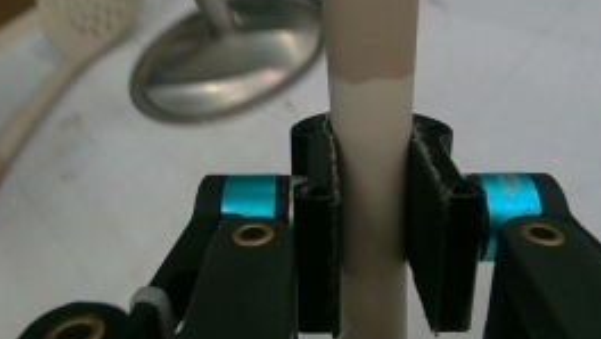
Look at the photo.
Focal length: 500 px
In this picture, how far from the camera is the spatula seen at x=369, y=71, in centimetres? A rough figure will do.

about 8 centimetres

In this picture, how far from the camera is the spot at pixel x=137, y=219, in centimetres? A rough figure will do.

about 26 centimetres

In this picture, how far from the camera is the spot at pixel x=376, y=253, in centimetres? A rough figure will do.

about 9 centimetres

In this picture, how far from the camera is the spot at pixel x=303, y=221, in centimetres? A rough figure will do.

about 8 centimetres

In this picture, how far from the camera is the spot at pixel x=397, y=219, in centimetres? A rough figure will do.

about 9 centimetres

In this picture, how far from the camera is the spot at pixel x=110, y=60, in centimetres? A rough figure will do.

about 38 centimetres

